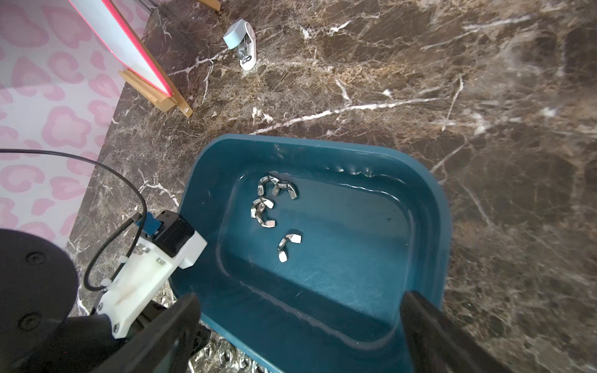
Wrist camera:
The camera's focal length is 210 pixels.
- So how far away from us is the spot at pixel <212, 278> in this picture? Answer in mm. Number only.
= 247
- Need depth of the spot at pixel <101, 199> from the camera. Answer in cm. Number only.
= 45.4
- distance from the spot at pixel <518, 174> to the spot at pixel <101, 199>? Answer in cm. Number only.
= 66.6
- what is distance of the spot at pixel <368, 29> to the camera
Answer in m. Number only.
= 0.254
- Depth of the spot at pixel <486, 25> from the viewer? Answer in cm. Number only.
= 19.9
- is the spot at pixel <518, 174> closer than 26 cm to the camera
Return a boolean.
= True
